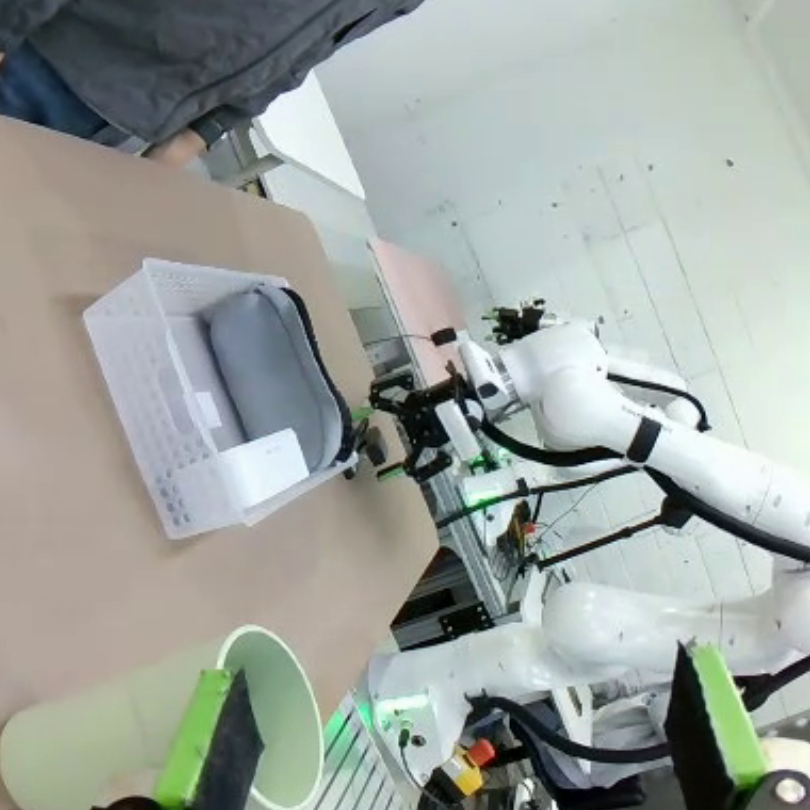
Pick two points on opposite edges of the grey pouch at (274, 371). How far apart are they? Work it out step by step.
Actual size ≈ 18.8 cm
Edge pixels: (241, 292), (316, 471)
Size in pixels = √((316 - 241)² + (471 - 292)²) = 194 px
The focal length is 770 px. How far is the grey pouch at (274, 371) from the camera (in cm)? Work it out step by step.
Depth = focal length × actual size / size in pixels = 770 × 18.8 / 194 = 74.6 cm
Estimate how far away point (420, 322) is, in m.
2.206
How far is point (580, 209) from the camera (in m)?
3.160
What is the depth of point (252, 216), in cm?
97.8
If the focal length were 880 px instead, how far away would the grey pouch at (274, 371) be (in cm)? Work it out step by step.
Depth = focal length × actual size / size in pixels = 880 × 18.8 / 194 = 85.3 cm
